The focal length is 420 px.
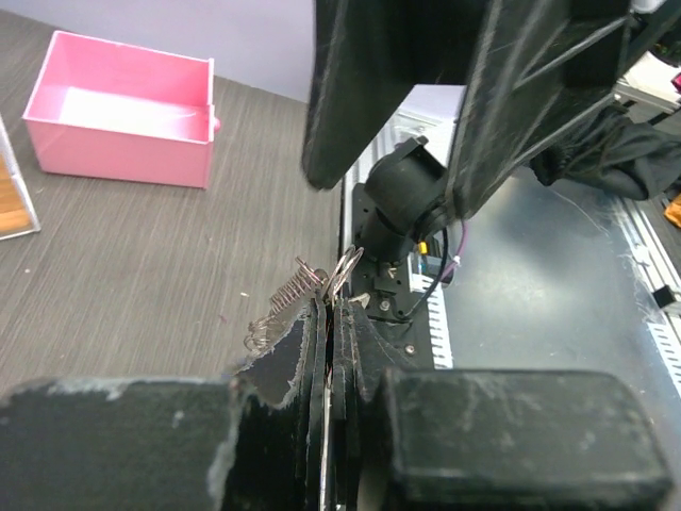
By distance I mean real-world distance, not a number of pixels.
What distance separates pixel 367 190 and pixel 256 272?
0.477 ft

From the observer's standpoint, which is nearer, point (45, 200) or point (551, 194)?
point (45, 200)

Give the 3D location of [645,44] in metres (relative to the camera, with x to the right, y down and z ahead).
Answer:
(0.291, -0.205, 0.397)

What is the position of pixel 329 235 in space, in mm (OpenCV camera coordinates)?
(-15, -26, 507)

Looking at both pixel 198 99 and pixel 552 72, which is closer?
pixel 552 72

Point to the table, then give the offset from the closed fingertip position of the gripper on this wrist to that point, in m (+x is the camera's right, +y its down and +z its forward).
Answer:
(160,245), offset (-0.183, -0.031, 0.278)

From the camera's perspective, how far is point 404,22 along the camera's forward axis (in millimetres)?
161

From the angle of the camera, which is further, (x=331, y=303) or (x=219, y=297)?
(x=219, y=297)

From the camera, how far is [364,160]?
1.985 feet

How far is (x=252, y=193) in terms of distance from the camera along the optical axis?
506mm

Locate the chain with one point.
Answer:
(282, 306)

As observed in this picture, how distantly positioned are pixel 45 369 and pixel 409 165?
1.173 feet

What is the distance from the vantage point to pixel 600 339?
0.551 m

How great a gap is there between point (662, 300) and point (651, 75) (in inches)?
31.93

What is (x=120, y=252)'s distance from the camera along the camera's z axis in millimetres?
409

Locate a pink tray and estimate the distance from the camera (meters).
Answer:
(122, 117), 0.503 meters

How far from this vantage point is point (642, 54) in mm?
405

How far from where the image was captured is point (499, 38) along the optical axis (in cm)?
9.9

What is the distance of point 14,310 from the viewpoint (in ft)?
1.145

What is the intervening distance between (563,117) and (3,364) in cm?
40.9
